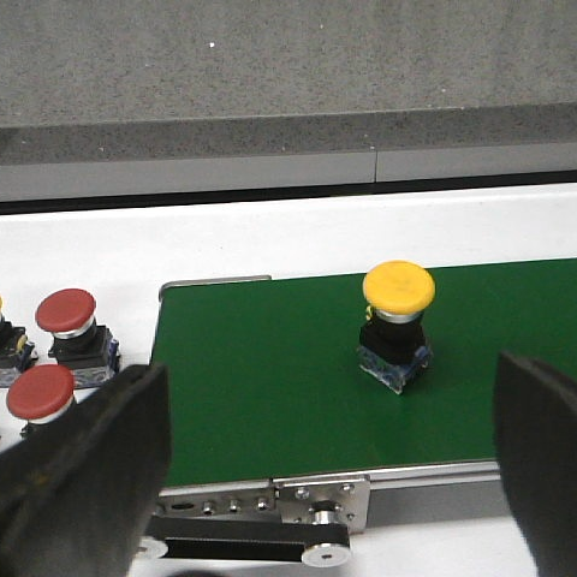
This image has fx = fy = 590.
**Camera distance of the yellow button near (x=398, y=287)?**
31.1 cm

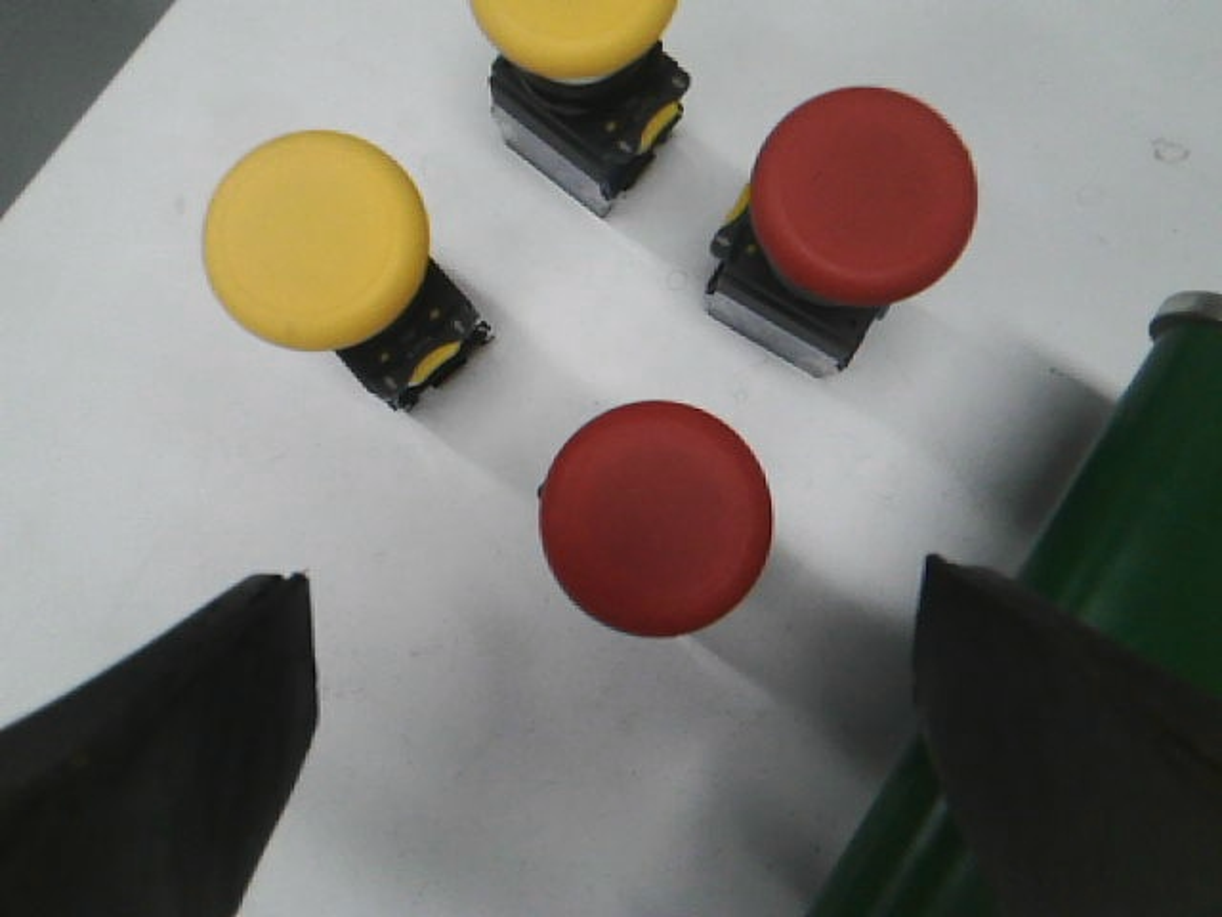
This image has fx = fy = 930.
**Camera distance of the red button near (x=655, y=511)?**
15.3 cm

